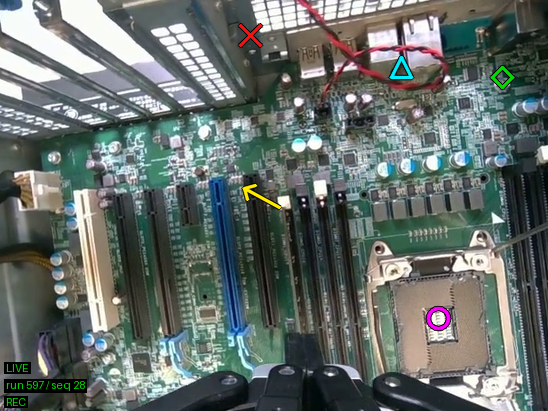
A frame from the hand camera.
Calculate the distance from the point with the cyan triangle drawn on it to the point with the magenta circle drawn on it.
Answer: about 5.5 inches
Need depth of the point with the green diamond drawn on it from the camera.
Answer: about 7.6 inches
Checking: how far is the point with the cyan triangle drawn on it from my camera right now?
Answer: about 7.2 inches
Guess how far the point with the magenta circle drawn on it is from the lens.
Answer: about 7.8 inches
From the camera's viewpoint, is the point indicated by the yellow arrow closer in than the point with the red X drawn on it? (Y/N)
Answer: N
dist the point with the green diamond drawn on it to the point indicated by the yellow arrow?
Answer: about 6.2 inches
